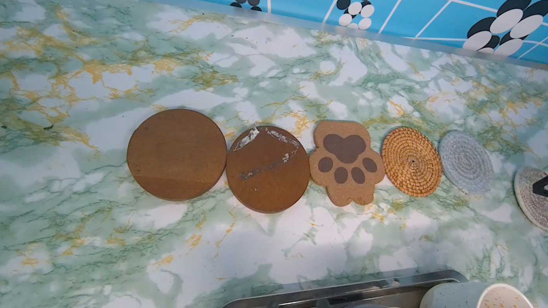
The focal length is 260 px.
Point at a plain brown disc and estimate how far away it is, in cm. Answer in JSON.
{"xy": [176, 146], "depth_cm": 31.8}
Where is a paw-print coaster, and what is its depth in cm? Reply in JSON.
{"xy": [346, 164], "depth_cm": 37.9}
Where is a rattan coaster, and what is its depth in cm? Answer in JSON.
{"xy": [409, 153], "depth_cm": 41.7}
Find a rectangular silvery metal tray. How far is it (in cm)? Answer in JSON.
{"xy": [399, 290], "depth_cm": 33.8}
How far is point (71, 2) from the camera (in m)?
0.356
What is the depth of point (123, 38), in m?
0.359
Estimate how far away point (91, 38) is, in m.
0.347
